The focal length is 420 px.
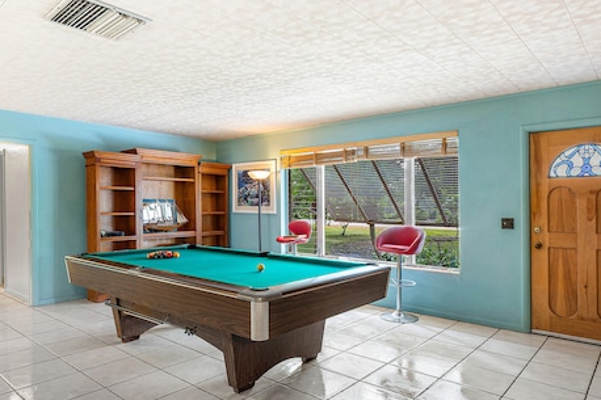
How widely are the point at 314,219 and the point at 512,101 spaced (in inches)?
120

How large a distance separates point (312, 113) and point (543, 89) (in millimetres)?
2520

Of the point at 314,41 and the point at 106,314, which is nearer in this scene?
the point at 314,41

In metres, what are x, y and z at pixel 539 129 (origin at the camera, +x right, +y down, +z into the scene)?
(2.43, -0.72, 4.33)

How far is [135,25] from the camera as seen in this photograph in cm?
274

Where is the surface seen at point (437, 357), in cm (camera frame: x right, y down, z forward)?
(118, 136, 360)

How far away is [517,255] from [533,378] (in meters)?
1.56

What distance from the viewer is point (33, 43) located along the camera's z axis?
120 inches

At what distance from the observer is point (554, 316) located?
14.0 feet

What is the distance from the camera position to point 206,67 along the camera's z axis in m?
3.57

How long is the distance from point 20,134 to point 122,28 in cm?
344

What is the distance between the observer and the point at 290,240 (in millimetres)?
5604

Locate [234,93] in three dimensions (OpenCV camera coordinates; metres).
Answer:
(-0.69, -1.11, 4.40)

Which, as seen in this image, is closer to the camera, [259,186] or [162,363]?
[162,363]

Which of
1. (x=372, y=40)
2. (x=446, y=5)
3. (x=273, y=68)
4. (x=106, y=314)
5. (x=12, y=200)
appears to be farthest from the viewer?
(x=12, y=200)

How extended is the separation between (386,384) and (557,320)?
232 centimetres

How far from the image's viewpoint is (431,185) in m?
5.21

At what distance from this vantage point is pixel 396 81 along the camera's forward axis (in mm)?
4041

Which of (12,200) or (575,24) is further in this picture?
(12,200)

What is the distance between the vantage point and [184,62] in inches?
136

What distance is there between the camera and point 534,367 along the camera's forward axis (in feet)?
11.1

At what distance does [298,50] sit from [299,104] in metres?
1.65

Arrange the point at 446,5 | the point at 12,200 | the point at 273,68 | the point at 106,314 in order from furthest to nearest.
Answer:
the point at 12,200
the point at 106,314
the point at 273,68
the point at 446,5
